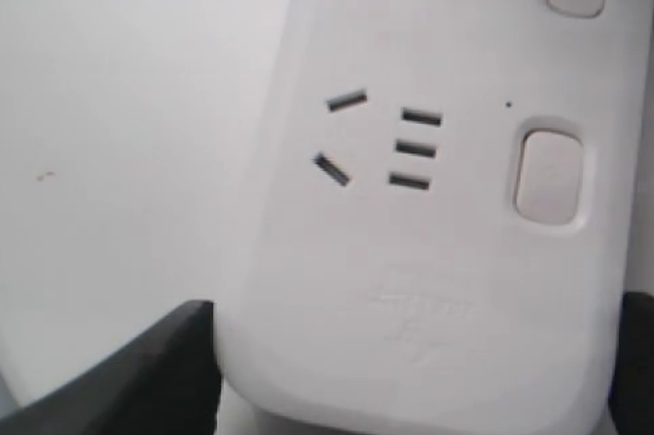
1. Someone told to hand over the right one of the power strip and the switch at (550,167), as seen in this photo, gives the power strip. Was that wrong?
Yes
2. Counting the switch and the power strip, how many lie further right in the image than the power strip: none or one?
One
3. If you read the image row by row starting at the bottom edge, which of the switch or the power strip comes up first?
The power strip
